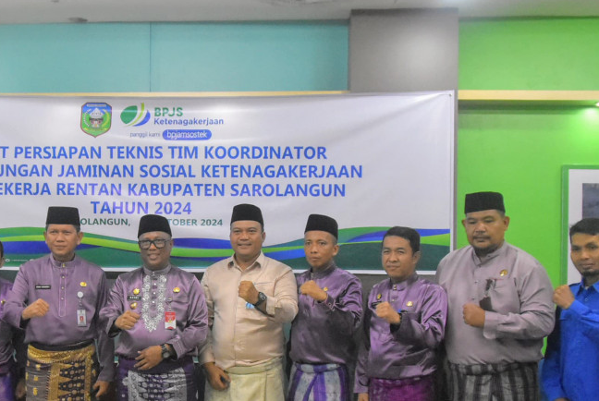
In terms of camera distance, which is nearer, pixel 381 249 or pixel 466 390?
pixel 466 390

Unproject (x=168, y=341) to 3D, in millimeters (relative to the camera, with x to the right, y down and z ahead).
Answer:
(-674, 726, 3511)

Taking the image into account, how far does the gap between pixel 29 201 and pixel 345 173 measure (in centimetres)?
202

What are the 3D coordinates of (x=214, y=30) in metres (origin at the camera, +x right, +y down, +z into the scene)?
(-0.58, -1.14, 4.80)

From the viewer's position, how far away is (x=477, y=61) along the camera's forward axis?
16.0 ft

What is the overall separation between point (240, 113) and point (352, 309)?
1539mm

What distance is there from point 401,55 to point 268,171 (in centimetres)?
113

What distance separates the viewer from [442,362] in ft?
12.8

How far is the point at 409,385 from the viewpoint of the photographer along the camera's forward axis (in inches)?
140

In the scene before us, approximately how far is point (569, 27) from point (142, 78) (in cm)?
282

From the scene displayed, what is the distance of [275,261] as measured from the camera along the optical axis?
388cm

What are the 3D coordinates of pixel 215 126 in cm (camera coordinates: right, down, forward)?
(-54, -47, 448)

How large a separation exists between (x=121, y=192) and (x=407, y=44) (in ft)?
6.72

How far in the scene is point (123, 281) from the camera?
3.73 meters

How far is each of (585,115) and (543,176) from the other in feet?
1.55

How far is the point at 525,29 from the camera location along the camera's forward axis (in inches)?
193

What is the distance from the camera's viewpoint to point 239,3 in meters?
4.49

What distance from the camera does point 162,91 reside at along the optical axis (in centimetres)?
465

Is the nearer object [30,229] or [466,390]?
[466,390]

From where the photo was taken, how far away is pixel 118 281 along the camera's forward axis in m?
3.75
